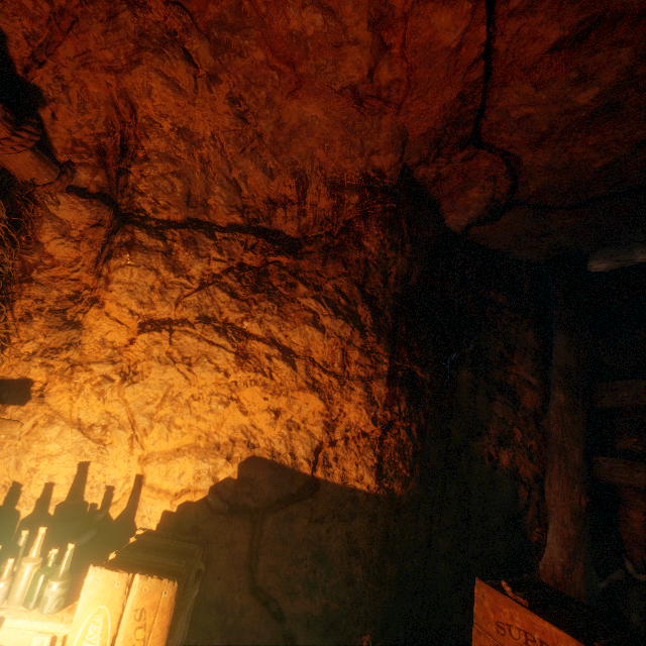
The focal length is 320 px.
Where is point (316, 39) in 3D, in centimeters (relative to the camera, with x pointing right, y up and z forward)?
(-4, 177, 201)

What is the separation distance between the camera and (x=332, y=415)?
3.11 meters

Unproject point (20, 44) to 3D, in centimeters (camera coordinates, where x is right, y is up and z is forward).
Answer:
(-209, 192, 223)

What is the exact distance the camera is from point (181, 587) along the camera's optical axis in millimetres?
2121

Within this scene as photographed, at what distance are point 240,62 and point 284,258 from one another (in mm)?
1578

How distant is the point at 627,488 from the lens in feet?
9.39

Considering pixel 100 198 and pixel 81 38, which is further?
pixel 100 198

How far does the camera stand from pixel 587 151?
2.39 m

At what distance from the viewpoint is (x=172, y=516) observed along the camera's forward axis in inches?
116

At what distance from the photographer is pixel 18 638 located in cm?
207

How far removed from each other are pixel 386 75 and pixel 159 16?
146cm

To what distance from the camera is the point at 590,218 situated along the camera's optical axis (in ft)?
10.3

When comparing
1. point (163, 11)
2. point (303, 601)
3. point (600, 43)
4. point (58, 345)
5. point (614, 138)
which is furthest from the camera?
point (58, 345)

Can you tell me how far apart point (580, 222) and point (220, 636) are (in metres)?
4.97

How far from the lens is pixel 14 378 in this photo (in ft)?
9.24

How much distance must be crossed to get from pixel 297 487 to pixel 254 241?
2416 millimetres

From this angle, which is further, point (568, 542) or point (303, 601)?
point (568, 542)

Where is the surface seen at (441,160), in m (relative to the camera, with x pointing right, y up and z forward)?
(1.04, 1.43, 2.84)

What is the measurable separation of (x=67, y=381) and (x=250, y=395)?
1568 millimetres

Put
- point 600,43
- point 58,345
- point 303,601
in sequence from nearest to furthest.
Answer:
1. point 600,43
2. point 303,601
3. point 58,345

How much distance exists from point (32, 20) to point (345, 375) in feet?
11.4

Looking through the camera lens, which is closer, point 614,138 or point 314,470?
point 614,138

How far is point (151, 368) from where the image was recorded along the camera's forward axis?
3.06m
